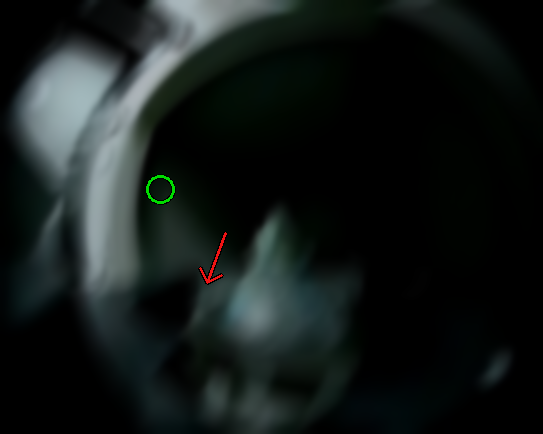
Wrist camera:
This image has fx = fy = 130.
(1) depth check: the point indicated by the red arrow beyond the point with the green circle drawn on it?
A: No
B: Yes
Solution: B
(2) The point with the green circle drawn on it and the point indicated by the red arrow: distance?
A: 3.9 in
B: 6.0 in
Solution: B
